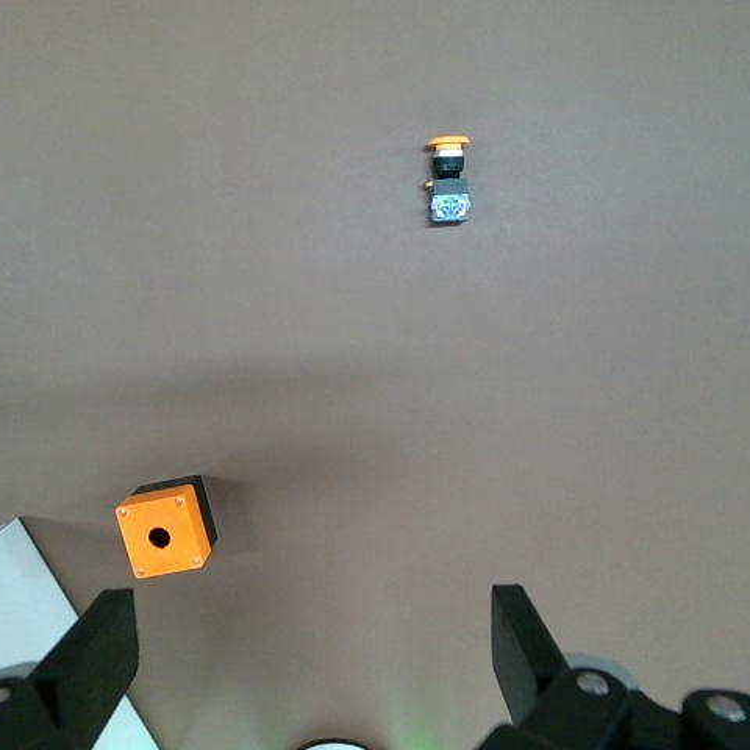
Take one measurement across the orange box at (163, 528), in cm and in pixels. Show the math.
Actual size ≈ 8.6 cm
Opposite edges: (124, 539), (210, 516)
Size in pixels = √((210 - 124)² + (539 - 516)²) = 89 px
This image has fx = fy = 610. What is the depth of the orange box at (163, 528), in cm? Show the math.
Depth = focal length · actual size / size in pixels = 610 · 8.6 / 89 = 58.9 cm
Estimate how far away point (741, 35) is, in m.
0.559
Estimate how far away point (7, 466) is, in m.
0.655
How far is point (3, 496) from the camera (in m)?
0.661
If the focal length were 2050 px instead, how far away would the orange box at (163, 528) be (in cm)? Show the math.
Depth = focal length · actual size / size in pixels = 2050 · 8.6 / 89 = 198.1 cm
